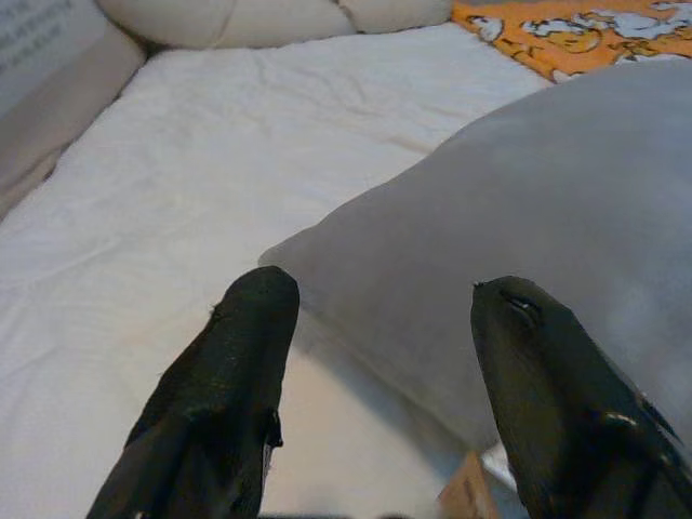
| the surface at (353, 18) z distance from camera | 952 mm |
| dist the surface at (669, 347) to the surface at (16, 199) | 586 mm |
| estimated depth of the surface at (483, 334) | 96 mm |
| the surface at (669, 347) depth estimate | 173 mm |
| point-to-point distance the surface at (408, 67)–the surface at (353, 18) | 267 mm |
